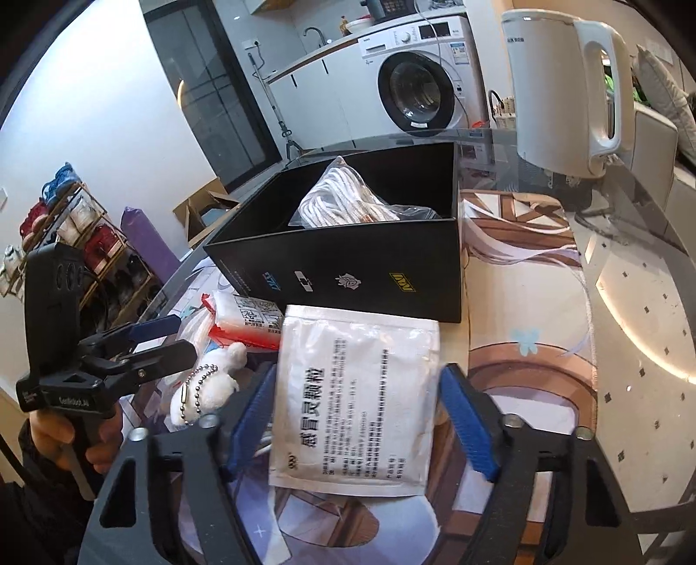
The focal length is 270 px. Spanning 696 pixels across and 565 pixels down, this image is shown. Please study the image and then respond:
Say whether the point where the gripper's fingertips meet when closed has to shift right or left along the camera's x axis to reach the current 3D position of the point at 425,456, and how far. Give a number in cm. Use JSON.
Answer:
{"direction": "right", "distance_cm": 2.8}

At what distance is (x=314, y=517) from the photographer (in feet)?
0.336

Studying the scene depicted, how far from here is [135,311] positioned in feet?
3.402

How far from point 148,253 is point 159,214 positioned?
13.44 inches

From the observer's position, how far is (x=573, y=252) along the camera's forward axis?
0.523 ft

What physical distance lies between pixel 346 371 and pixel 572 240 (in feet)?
0.678

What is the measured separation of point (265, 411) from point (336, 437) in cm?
3.2

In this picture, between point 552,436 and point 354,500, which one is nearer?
point 552,436

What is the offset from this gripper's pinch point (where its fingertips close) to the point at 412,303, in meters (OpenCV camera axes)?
(0.028, -0.035, 0.023)

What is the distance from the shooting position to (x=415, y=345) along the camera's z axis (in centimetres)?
11.5

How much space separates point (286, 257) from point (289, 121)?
2390 mm

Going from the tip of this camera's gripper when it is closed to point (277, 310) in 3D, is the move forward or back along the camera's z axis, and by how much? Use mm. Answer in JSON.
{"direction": "forward", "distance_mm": 63}

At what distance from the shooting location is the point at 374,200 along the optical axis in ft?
0.622

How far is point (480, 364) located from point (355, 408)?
0.075 metres

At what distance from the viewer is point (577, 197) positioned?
20.5 cm

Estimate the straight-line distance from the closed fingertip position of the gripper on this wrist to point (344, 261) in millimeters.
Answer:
59

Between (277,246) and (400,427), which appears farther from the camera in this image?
(277,246)

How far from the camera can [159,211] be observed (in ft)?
3.691

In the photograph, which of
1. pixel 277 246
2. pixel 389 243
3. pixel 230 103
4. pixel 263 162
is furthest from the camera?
pixel 263 162

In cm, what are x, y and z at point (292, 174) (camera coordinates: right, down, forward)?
(-6.8, -12.6, 23.7)

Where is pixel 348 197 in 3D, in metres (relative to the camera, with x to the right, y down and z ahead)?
(-0.009, -0.076, 0.186)

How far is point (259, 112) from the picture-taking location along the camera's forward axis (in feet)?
5.852

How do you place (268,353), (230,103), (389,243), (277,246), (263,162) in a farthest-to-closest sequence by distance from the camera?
(263,162), (230,103), (268,353), (277,246), (389,243)

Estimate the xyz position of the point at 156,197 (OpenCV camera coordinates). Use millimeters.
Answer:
(-1137, -578, 1079)

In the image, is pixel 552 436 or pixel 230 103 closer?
pixel 552 436

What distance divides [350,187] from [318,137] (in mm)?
2099

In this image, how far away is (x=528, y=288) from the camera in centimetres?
15.5
